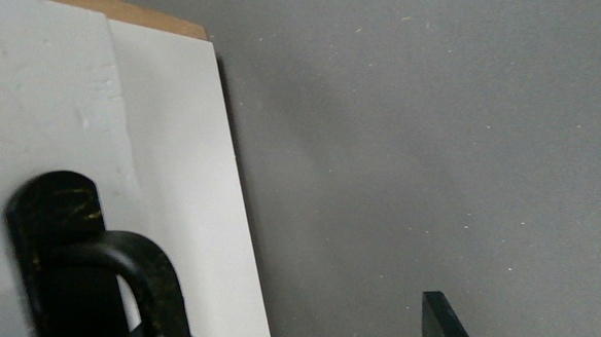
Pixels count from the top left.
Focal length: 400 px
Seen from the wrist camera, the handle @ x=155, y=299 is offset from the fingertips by 4.5 centimeters to the left.
